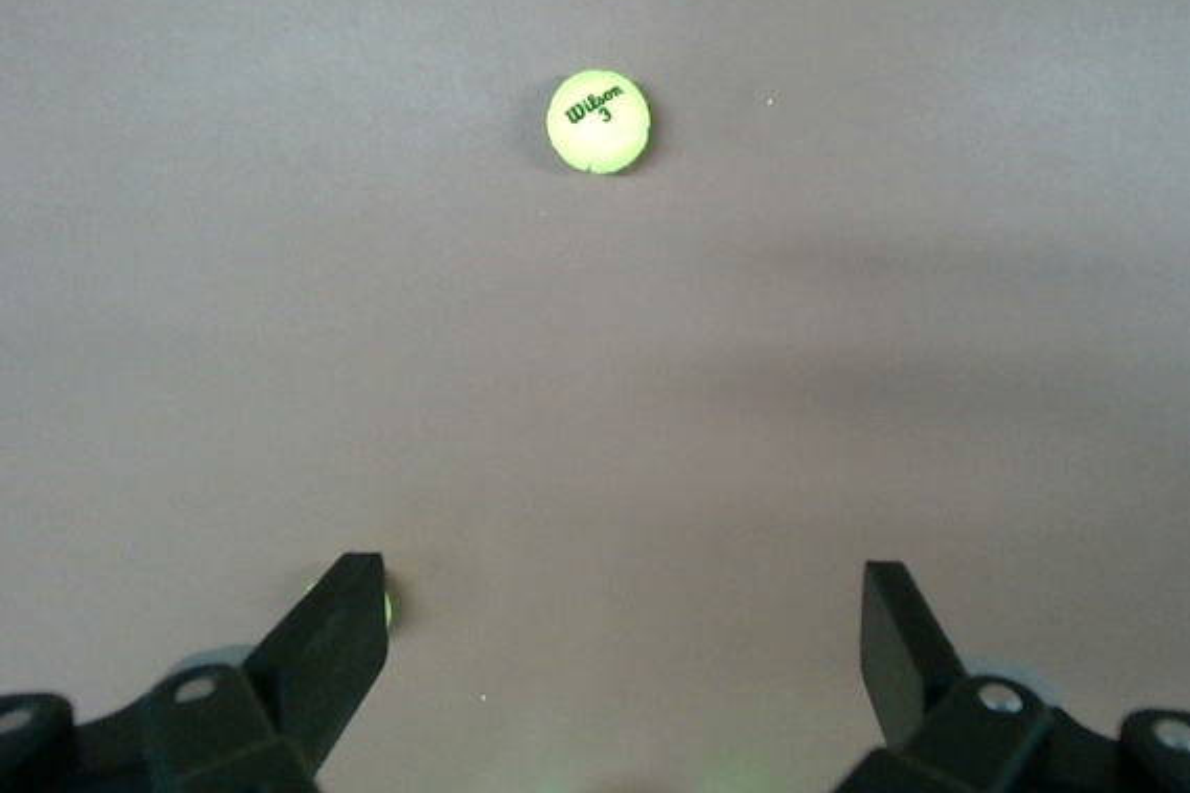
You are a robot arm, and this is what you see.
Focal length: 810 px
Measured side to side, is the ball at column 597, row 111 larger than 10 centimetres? no
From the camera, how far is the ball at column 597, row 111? 522 millimetres
